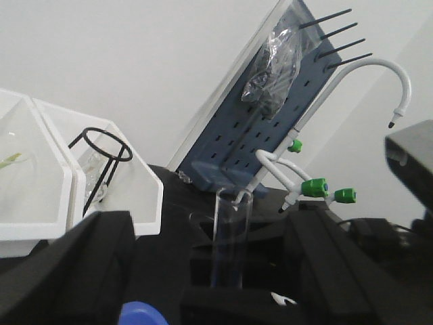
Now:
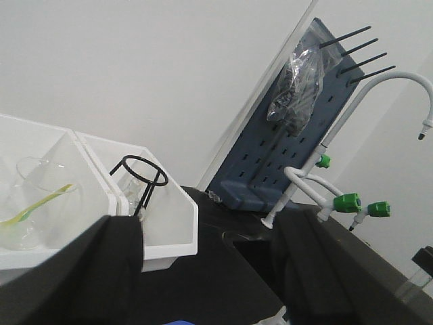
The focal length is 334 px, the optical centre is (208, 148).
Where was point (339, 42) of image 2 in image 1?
[319, 24]
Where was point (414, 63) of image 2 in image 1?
[390, 53]
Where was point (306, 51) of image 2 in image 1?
[285, 31]
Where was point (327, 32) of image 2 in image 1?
[308, 12]
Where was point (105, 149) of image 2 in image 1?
[66, 120]
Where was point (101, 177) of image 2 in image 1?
[58, 148]
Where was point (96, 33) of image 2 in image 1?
out of view
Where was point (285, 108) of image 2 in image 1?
[260, 89]
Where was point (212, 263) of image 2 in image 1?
[177, 243]
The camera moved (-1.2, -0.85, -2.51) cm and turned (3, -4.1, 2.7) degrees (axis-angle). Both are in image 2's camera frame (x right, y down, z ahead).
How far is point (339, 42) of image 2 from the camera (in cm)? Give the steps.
Match in image 1: (319, 24)
Lens distortion: small
With the camera's turn undone = (319, 24) rotated by (-3, 4.1, -2.7) degrees = (338, 35)
Shift in y = 35 - 42 = -7 px, too small to triangulate
Depth: about 94.2 cm
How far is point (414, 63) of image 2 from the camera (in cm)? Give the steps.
Match in image 1: (390, 53)
Lens distortion: small
With the camera's turn undone = (390, 53) rotated by (-3, 4.1, -2.7) degrees = (415, 59)
Shift in y = 59 - 63 = -4 px, too small to triangulate
Depth: about 124.8 cm
